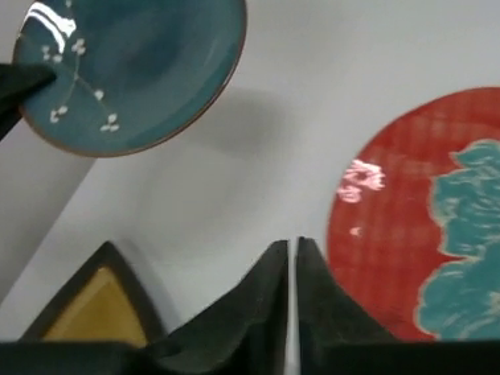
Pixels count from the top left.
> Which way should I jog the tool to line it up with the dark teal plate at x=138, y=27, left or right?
Easy: left.
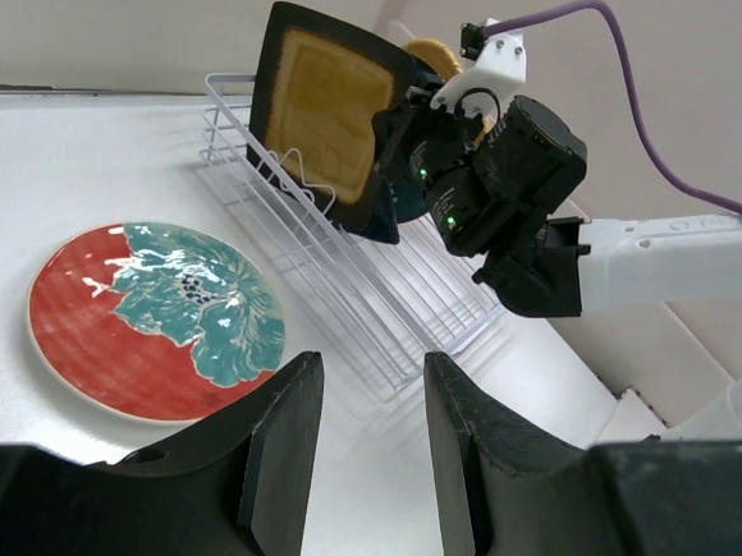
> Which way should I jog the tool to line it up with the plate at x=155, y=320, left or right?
Easy: left.
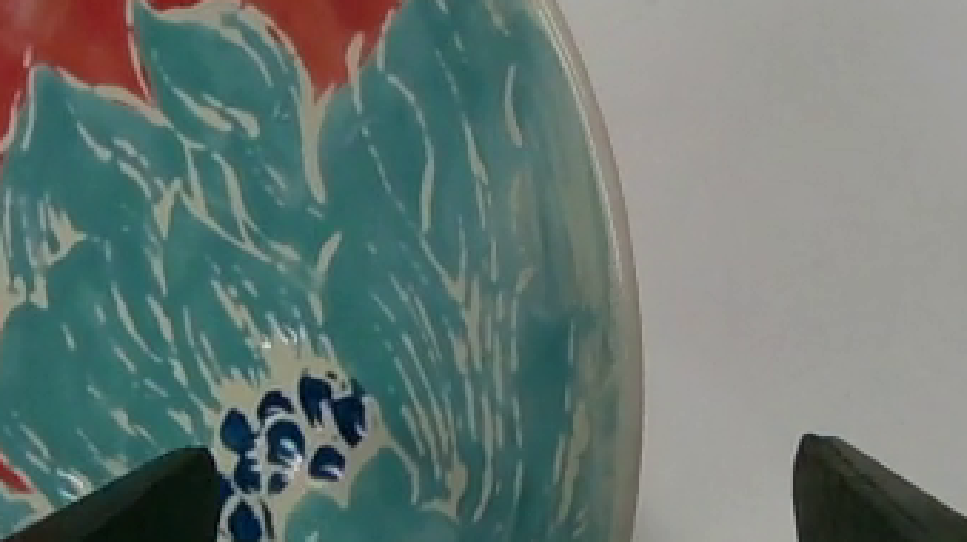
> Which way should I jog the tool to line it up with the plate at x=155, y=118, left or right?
Easy: left.
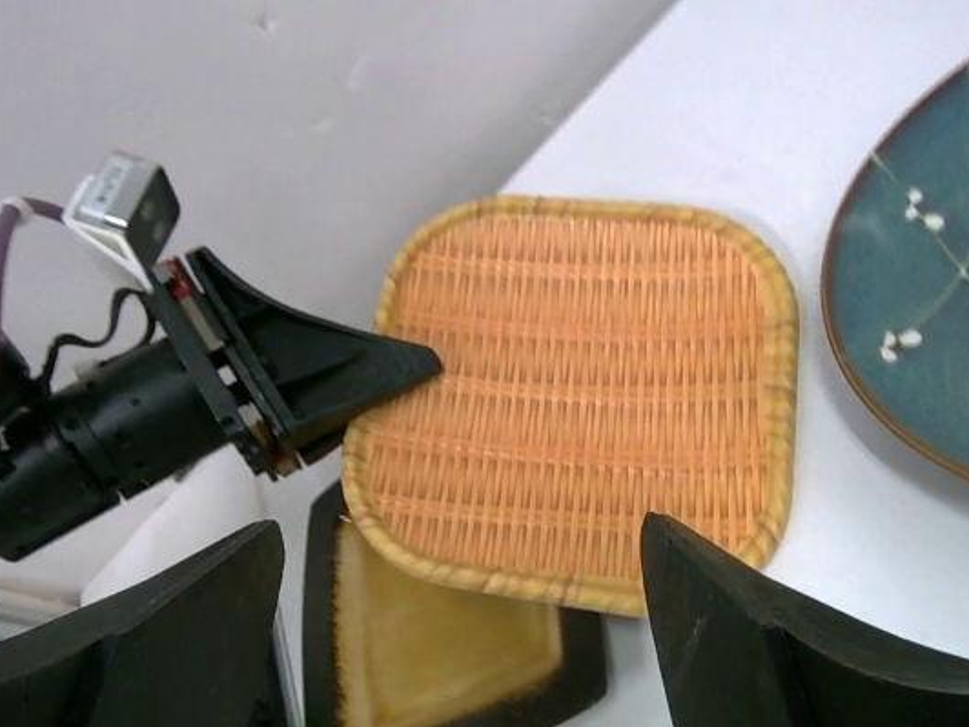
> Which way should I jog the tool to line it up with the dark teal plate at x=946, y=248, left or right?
Easy: right.
